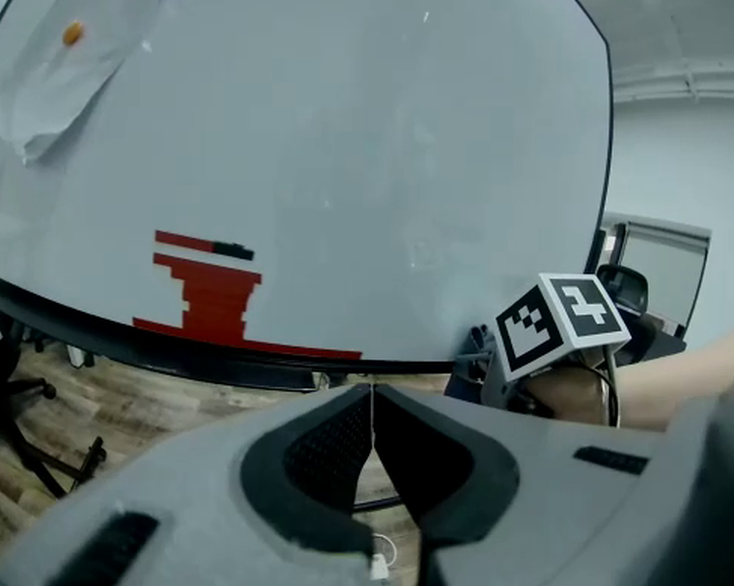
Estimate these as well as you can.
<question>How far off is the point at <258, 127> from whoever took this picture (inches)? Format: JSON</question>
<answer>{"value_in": 6.0}</answer>
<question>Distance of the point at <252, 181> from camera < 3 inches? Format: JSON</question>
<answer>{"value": false}</answer>
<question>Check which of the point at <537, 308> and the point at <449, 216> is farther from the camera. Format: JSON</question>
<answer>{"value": "point at <449, 216>"}</answer>
